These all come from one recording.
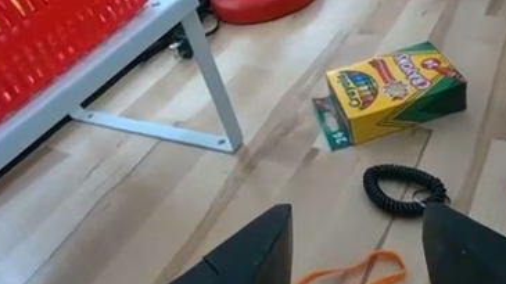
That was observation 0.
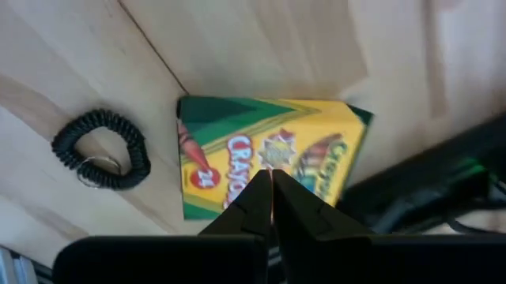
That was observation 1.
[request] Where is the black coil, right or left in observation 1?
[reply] left
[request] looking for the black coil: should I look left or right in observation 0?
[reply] right
